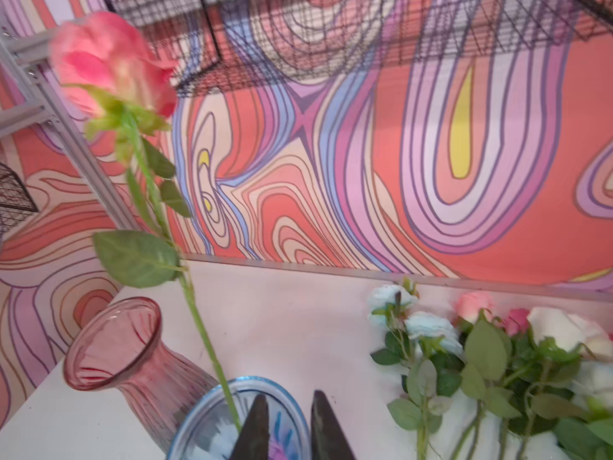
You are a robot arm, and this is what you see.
[request] A person stands in front of the camera, facing it. Which of their hands, right or left, is nearer to the green stem at (466, 431)?
[a] right
[b] left
[reply] b
[request] If this photo were flipped top to bottom, would the green stem at (466, 431) appear to the left or right of the pink vase at (119, 355)?
[a] right
[b] left
[reply] a
[request] With y measured downward from the top of the image, whose center has the higher y number, the green stem at (466, 431) or the pink vase at (119, 355)?
[a] the pink vase
[b] the green stem
[reply] b
[request] Would a line sliding down from the top of the photo reach the green stem at (466, 431) before the pink vase at (119, 355)?
[a] yes
[b] no
[reply] b
